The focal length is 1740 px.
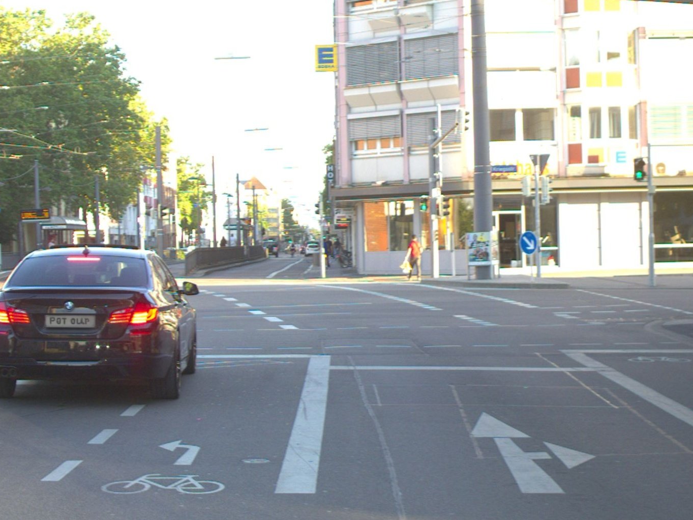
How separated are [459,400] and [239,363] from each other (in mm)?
5020

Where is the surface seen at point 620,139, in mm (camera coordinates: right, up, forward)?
(10950, 4786, 69920)

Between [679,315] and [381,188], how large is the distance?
40.5m

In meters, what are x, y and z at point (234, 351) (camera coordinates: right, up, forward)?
(-1.52, -1.23, 23.57)

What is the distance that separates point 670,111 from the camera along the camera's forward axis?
70.4m

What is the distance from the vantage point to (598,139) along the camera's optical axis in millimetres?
69933

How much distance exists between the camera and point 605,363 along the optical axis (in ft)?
72.4

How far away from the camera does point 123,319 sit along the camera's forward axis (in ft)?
51.9

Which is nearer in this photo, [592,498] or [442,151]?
[592,498]

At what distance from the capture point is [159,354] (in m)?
16.0

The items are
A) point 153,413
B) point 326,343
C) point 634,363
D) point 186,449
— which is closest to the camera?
point 186,449

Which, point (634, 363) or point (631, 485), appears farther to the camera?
point (634, 363)

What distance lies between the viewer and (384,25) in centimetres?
7324

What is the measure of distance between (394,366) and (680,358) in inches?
164

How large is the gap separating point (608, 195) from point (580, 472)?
59.2m

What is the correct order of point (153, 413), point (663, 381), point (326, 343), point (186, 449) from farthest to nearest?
point (326, 343)
point (663, 381)
point (153, 413)
point (186, 449)

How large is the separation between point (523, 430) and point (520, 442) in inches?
31.0

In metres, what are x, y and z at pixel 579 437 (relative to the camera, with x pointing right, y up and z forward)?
(1.87, -1.42, 14.02)

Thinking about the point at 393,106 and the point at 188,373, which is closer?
the point at 188,373

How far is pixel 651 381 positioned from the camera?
1946cm

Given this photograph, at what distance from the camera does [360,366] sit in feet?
68.5

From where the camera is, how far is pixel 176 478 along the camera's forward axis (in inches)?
459

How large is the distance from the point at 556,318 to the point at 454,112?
115 ft
